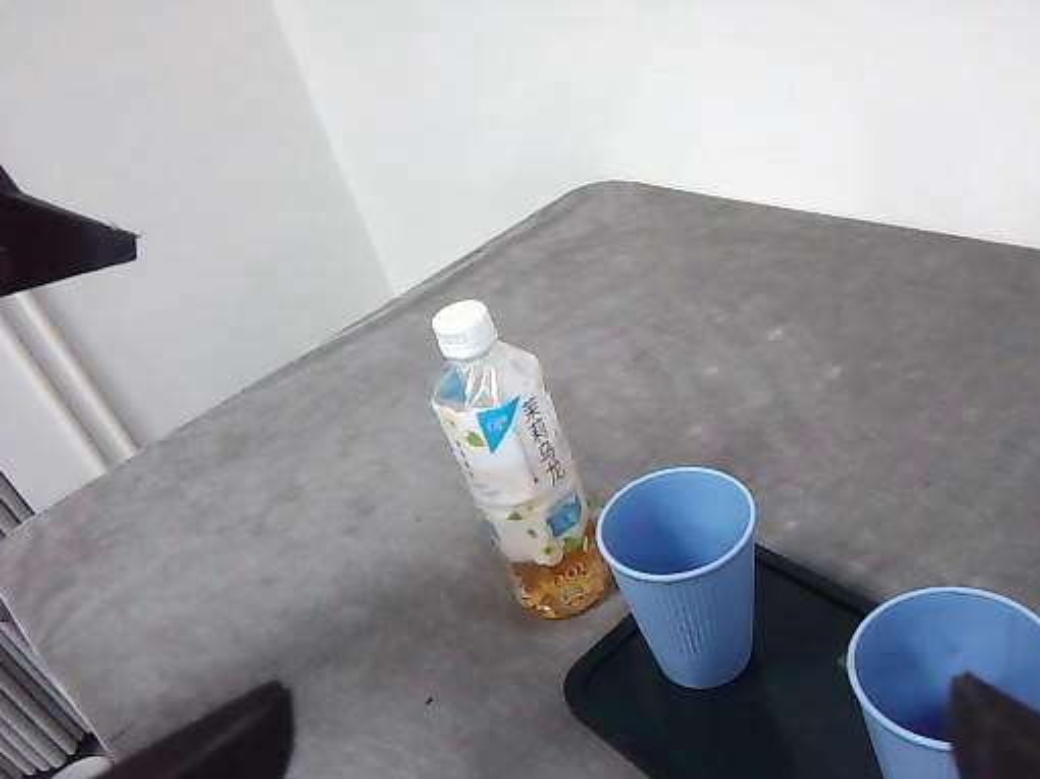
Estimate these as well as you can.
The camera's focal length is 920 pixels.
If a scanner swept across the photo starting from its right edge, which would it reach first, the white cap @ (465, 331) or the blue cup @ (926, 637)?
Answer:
the blue cup
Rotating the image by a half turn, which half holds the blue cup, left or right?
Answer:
left
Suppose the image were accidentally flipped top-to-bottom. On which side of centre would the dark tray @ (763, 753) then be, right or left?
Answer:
right
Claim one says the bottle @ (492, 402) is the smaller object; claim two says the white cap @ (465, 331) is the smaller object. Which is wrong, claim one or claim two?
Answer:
claim one
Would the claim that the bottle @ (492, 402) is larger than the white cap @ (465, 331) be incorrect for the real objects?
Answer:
no
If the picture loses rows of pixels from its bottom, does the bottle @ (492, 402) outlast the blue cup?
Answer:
yes
